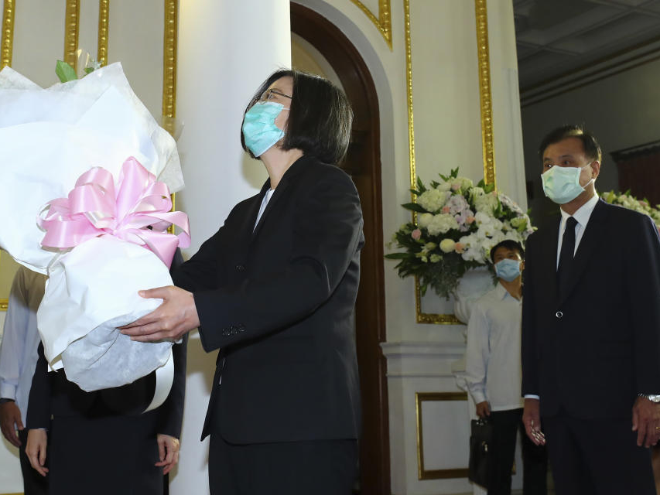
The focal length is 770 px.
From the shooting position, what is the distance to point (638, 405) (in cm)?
240

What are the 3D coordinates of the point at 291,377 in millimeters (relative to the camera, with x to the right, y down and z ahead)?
(-79, 264, 1566)

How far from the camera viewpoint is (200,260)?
1.94 m

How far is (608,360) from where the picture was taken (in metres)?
2.52

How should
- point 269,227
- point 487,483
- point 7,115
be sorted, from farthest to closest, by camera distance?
1. point 487,483
2. point 269,227
3. point 7,115

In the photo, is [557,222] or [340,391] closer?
[340,391]

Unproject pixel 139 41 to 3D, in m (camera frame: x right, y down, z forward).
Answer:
(-1.21, -1.31, 4.86)

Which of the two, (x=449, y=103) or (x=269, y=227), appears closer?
(x=269, y=227)

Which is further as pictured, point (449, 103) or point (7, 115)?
point (449, 103)

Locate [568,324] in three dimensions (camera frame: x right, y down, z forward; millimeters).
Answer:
(810, 262, 2627)

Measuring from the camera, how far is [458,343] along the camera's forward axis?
18.3ft

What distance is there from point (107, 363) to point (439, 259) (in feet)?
13.3

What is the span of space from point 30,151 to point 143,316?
1.27 ft

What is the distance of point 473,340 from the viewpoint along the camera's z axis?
4.68m

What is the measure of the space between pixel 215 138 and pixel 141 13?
234 cm

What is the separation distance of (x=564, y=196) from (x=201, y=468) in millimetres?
1684

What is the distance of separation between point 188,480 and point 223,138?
50.2 inches

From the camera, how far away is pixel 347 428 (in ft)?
5.14

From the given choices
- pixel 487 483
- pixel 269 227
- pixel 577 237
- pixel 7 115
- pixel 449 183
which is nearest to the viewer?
pixel 7 115

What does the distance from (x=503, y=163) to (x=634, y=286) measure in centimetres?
366

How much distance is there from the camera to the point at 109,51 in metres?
4.77

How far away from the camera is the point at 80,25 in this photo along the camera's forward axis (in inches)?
184

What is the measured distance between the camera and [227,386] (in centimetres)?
163
